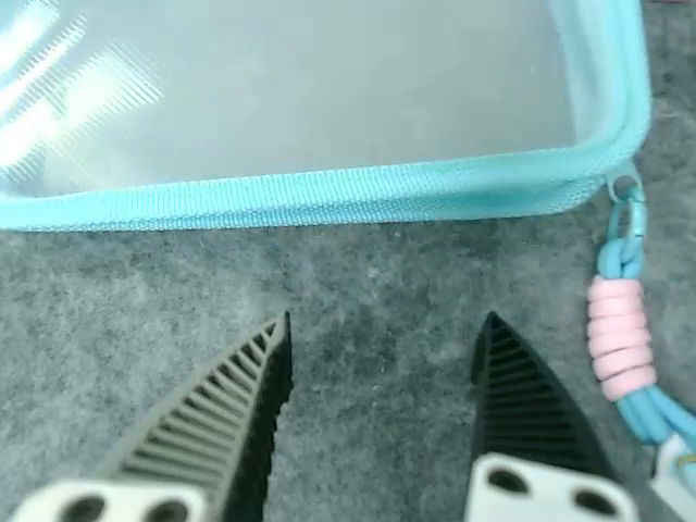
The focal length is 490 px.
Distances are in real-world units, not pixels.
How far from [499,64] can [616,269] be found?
74 mm

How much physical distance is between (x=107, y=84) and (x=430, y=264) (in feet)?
0.410

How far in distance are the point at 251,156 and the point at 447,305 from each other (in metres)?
0.078

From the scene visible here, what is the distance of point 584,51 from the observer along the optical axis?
154 mm

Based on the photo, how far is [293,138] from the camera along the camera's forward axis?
15.9cm

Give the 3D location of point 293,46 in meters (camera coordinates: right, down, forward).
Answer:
(-0.018, -0.074, 0.166)

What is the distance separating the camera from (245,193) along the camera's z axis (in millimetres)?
128

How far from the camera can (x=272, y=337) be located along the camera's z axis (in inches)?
4.57

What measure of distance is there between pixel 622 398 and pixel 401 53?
0.124 metres

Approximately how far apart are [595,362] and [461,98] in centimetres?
8.9

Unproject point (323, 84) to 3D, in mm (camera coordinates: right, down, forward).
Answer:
(-8, -60, 162)

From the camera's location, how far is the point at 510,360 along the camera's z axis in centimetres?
11.4

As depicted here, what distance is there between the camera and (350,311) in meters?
0.146

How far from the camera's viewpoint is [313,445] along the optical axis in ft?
0.455

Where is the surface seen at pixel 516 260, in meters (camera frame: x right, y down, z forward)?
(0.050, -0.002, 0.146)

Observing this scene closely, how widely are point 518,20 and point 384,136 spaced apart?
0.195ft

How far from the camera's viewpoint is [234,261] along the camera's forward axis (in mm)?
151

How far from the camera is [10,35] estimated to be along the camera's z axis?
17.5 cm
